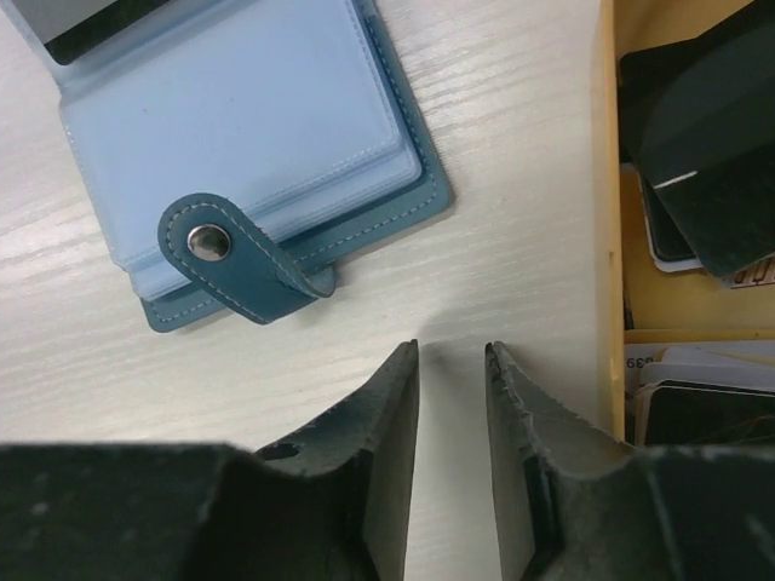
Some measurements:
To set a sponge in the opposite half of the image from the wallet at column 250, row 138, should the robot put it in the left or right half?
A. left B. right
B
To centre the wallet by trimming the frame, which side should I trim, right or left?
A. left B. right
B
